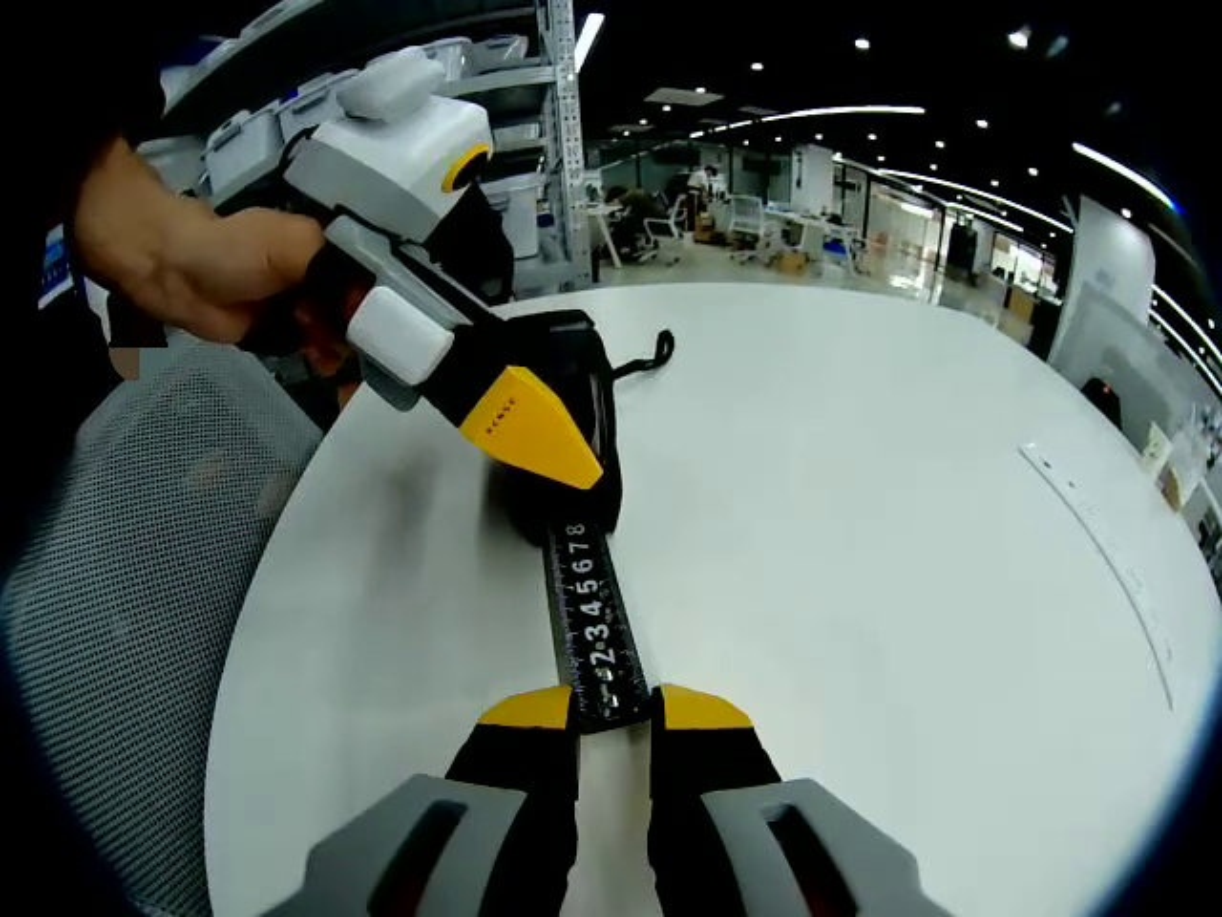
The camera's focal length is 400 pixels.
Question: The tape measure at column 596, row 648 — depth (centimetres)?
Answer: 11.8 cm.

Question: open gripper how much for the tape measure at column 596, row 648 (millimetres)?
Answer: I'd estimate 23 mm.

